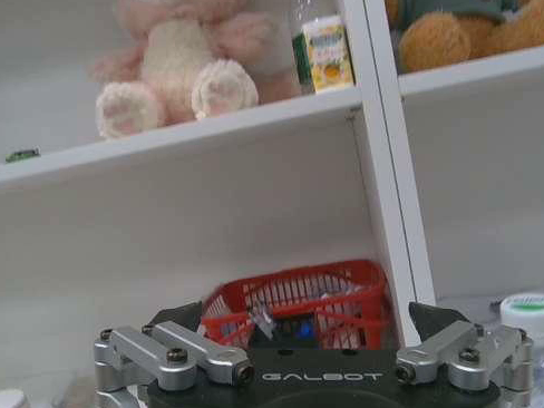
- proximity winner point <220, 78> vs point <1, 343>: point <220, 78>
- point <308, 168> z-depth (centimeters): 69
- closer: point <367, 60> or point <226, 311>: point <367, 60>
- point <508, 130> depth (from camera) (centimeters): 64
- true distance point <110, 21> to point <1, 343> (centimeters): 60
